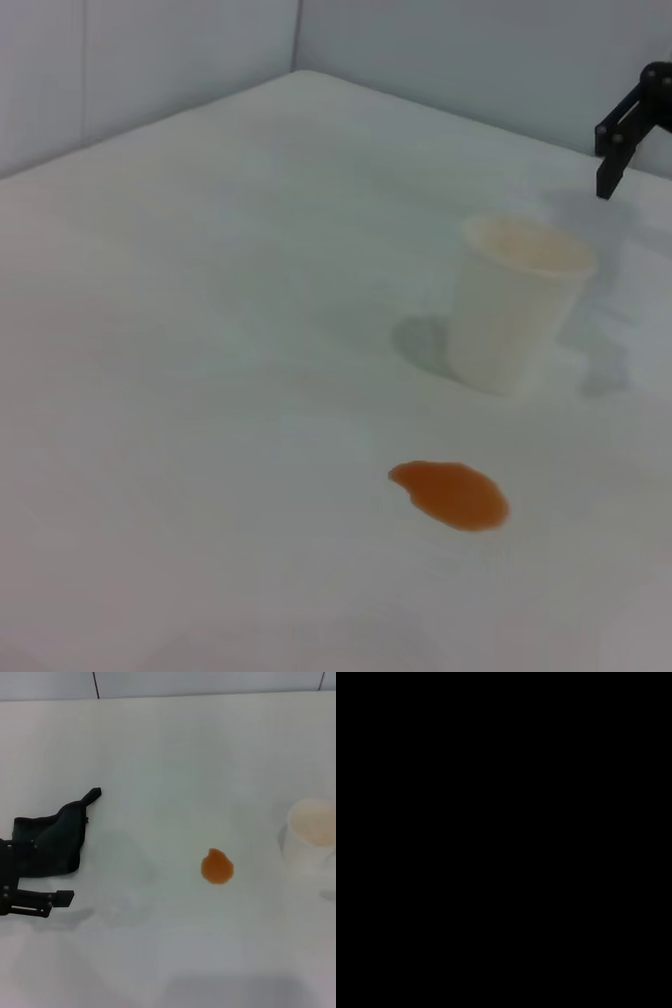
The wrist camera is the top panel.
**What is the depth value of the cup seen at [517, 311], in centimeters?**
Depth: 42.4 centimeters.

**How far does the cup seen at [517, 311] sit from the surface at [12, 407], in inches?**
Around 9.4 inches.

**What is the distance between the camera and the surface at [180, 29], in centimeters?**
The depth is 71.0 centimeters.

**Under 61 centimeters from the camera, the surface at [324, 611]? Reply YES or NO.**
YES

